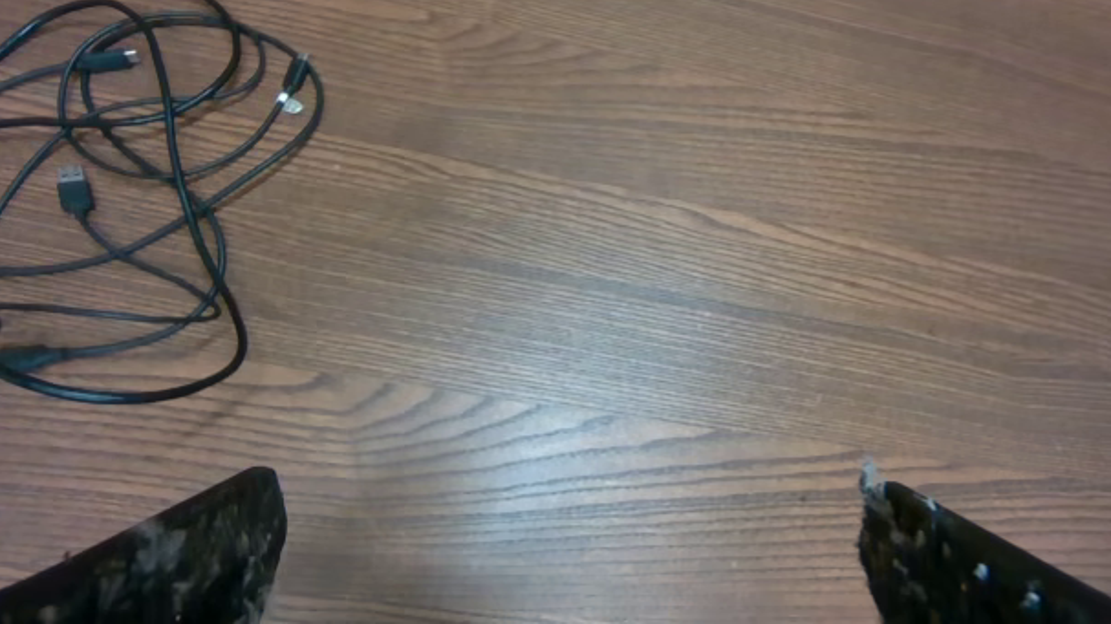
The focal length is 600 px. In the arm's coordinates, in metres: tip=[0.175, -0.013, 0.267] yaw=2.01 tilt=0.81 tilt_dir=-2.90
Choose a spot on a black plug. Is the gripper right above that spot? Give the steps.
Black plug: at (74, 185)
Going straight down, the gripper lands at: (483, 500)
Offset right in the picture ≈ -0.254 m
Offset up in the picture ≈ 0.175 m
Picture right, in the arm's axes = (cos(yaw), sin(yaw)) = (cos(2.01), sin(2.01)) = (-0.425, 0.905)
Picture up, in the arm's axes = (-sin(yaw), cos(yaw)) = (-0.905, -0.425)
Move = offset right × picture right + offset up × picture up = -0.254 × (-0.425, 0.905) + 0.175 × (-0.905, -0.425) = (-0.050, -0.304) m
New position = tip + move = (0.175, -0.013) + (-0.050, -0.304) = (0.125, -0.317) m
Distance to move = √((-0.050)² + (-0.304)²) = 0.308 m
Lined up (within 0.02 m)? 0.308 ≥ 0.02, so no
